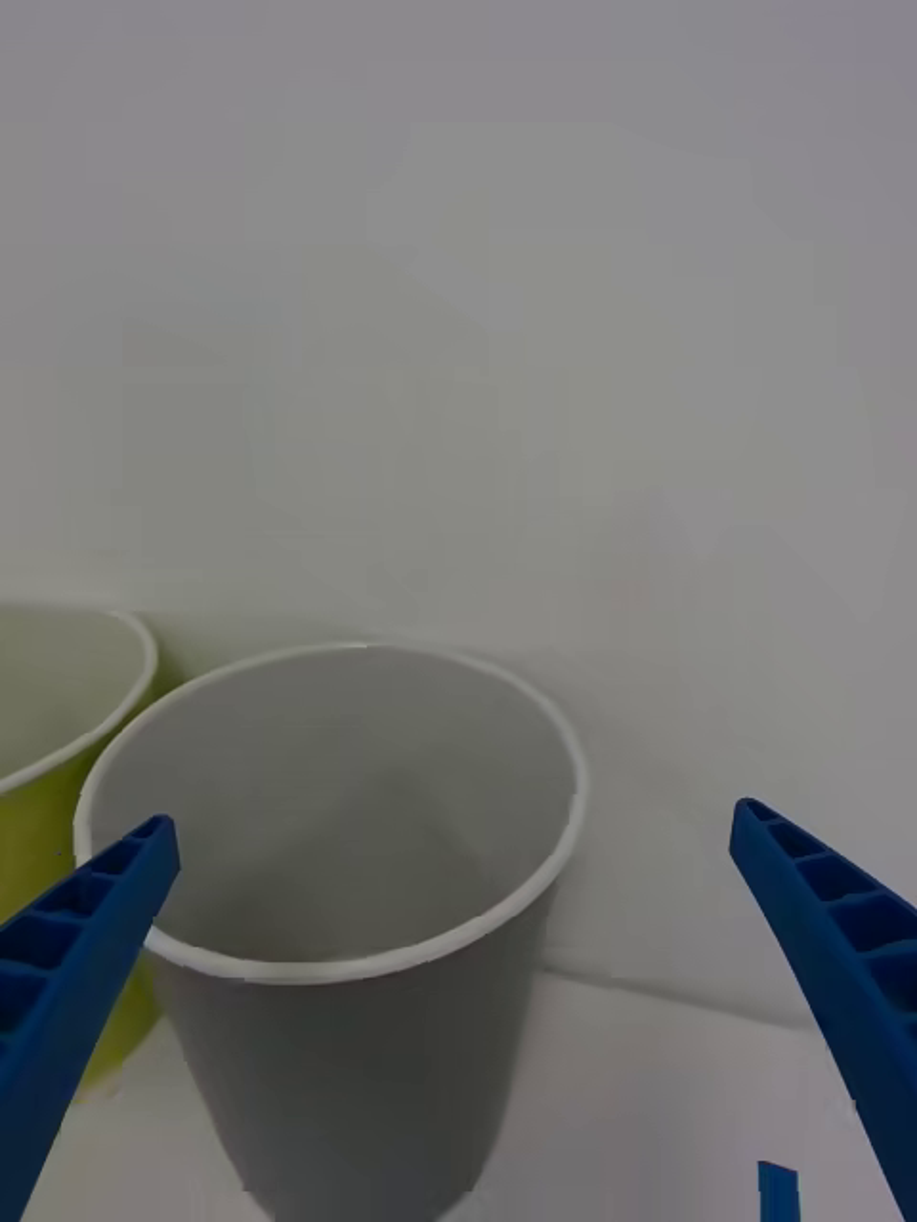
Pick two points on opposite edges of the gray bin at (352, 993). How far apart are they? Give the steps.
Actual size ≈ 26.1 cm
Opposite edges: (235, 1165), (376, 645)
Size in the image = √((376 - 235)² + (1165 - 645)²) = 539 px
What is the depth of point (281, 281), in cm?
34.5
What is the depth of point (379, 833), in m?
0.431
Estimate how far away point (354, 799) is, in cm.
42.3
